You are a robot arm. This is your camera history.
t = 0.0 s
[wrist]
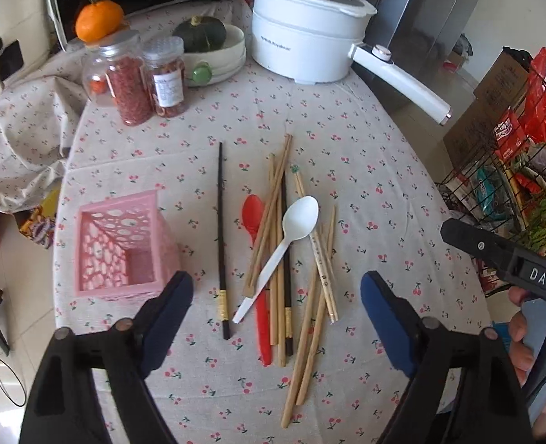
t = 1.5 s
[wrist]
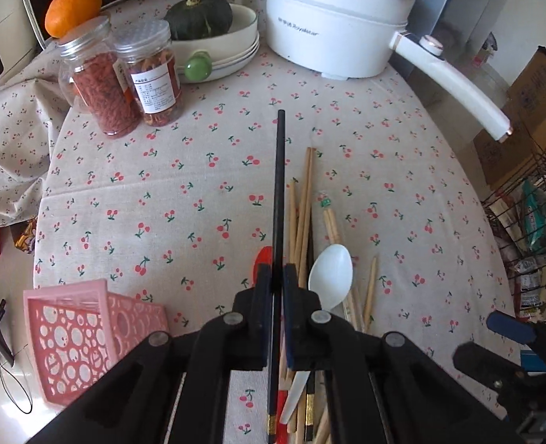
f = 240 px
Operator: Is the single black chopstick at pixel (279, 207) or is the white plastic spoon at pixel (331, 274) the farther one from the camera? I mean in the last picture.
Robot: It would be the white plastic spoon.
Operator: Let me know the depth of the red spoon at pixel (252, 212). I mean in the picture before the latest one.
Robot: The red spoon at pixel (252, 212) sits about 0.267 metres away.
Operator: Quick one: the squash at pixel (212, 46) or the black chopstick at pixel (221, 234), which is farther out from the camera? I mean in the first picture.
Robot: The squash is more distant.
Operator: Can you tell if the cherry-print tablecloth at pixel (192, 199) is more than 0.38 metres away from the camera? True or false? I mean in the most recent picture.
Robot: false
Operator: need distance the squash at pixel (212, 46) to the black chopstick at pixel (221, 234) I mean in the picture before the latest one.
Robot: Estimated: 0.295 metres.
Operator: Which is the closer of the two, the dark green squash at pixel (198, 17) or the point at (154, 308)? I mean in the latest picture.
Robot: The point at (154, 308) is closer to the camera.
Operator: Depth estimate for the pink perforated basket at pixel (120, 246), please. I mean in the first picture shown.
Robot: About 0.211 metres from the camera.
